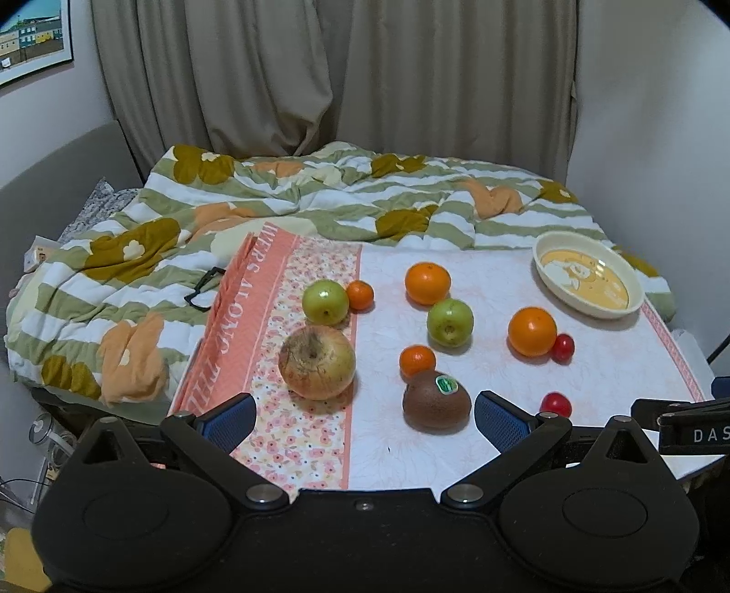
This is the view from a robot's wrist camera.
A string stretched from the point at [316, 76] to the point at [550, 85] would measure 1050 mm.
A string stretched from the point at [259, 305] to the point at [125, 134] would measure 1545 mm.
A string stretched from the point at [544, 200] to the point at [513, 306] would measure 886 mm.
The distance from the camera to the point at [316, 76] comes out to 1110 mm.
